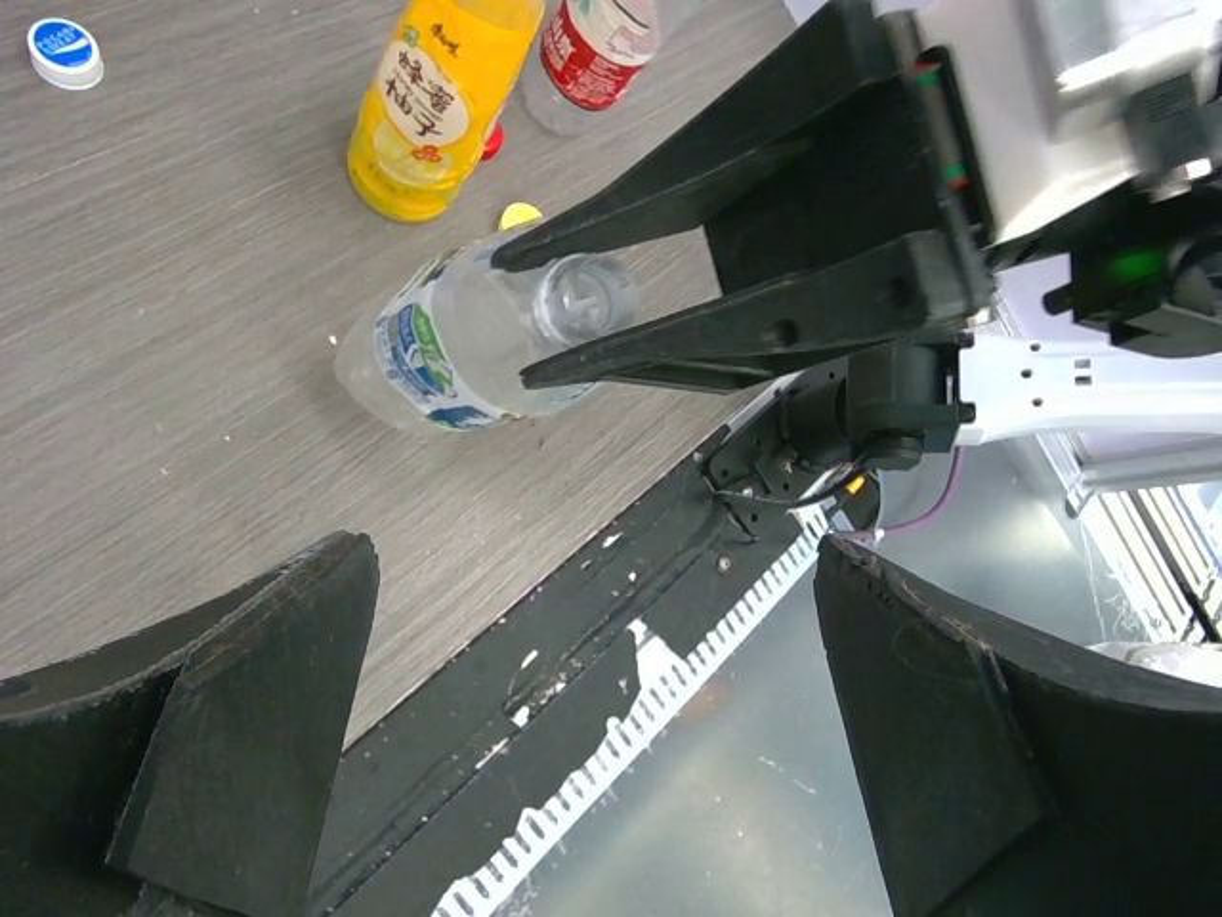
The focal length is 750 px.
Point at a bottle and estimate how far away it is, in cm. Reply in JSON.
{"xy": [455, 52], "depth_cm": 32.9}
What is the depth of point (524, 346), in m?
0.235
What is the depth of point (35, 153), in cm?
37.7
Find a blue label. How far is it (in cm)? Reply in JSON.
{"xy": [62, 42], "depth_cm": 37.7}
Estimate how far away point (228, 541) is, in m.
0.391
